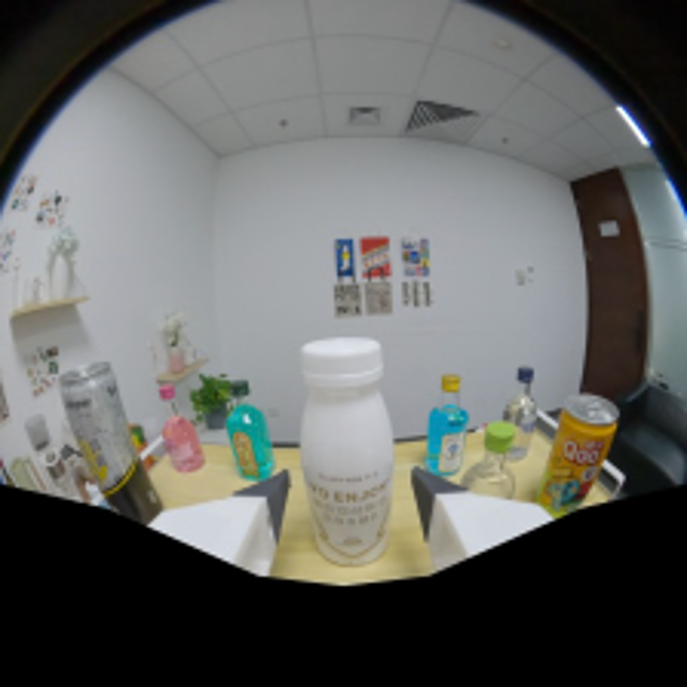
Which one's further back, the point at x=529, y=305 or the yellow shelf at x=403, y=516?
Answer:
The point at x=529, y=305 is more distant.
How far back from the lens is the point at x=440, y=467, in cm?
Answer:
Roughly 22.3 centimeters.
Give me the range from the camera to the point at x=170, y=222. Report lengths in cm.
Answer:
About 122.1 centimeters from the camera.
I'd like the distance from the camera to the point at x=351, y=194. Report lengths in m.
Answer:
Somewhere near 1.758 meters.
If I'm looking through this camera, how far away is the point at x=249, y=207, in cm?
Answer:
The point at x=249, y=207 sits about 177.0 centimeters away.
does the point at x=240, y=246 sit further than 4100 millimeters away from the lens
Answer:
No
